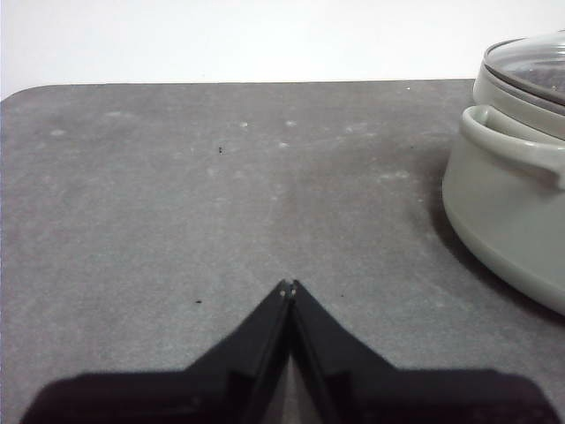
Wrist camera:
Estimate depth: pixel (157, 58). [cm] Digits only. 66.8
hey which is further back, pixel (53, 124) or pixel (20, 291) pixel (53, 124)
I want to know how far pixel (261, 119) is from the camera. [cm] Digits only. 55.7
